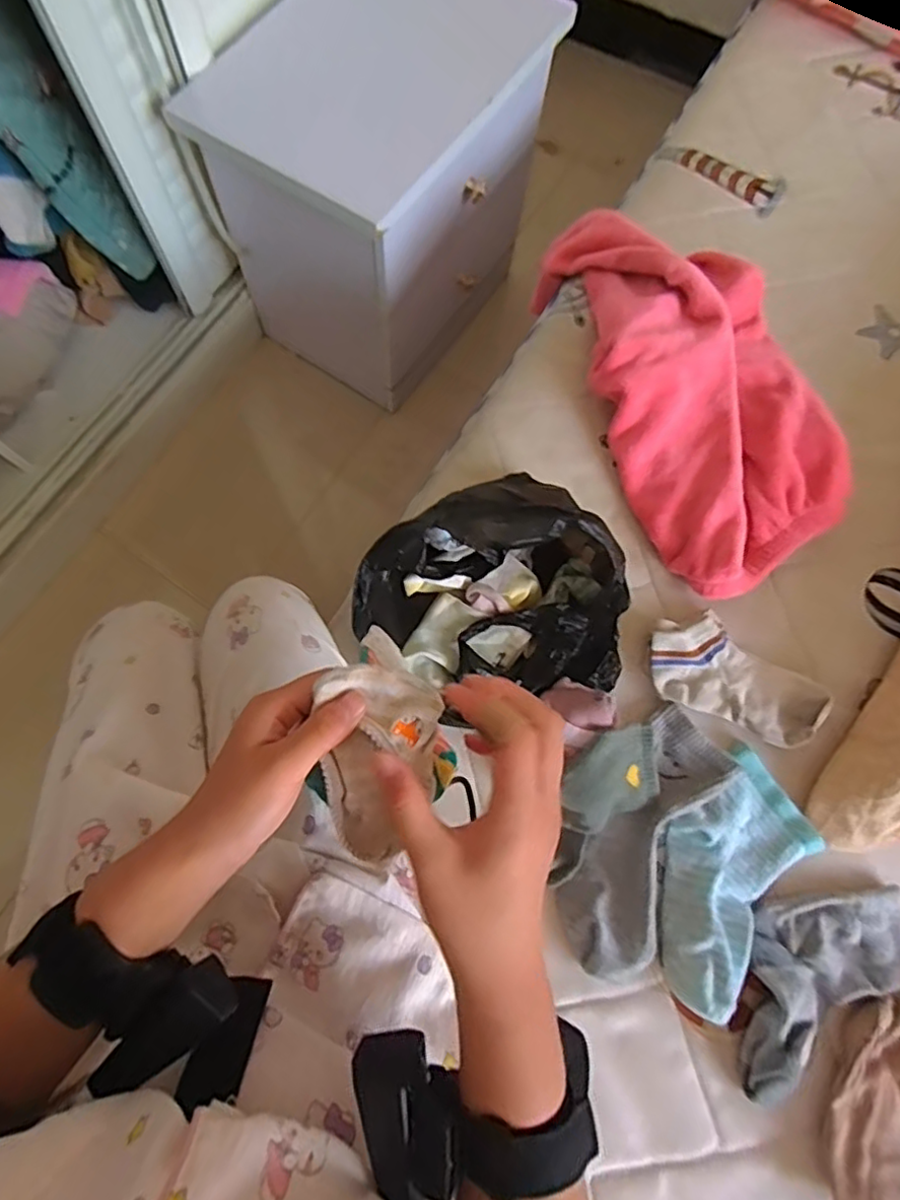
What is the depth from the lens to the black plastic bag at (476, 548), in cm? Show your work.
Edge pixels: (351, 597), (630, 597)
Physical size across the line of sight ≈ 23.1 cm
Apparent size = 630 − 351 = 279 px
Focal length ≈ 630 px
Distance = focal length × physical size ÷ apparent size = 630 × 23.1 ÷ 279 = 52.2 cm
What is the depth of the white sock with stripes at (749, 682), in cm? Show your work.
Edge pixels: (654, 630), (810, 740)
Physical size across the line of sight ≈ 16.7 cm
Apparent size = √((810 − 654)² + (740 − 630)²) = 191 px
Distance = focal length × physical size ÷ apparent size = 630 × 16.7 ÷ 191 = 55.1 cm
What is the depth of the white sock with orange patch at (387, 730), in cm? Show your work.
Edge pixels: (363, 639), (399, 849)
Physical size across the line of sight ≈ 11.2 cm
Apparent size = √((399 − 363)² + (849 − 639)²) = 213 px
Distance = focal length × physical size ÷ apparent size = 630 × 11.2 ÷ 213 = 33.1 cm
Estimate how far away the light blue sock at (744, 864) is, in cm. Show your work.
Edge pixels: (777, 782), (666, 983)
Physical size across the line of sight ≈ 17.7 cm
Apparent size = √((777 − 666)² + (983 − 782)²) = 230 px
Distance = focal length × physical size ÷ apparent size = 630 × 17.7 ÷ 230 = 48.5 cm
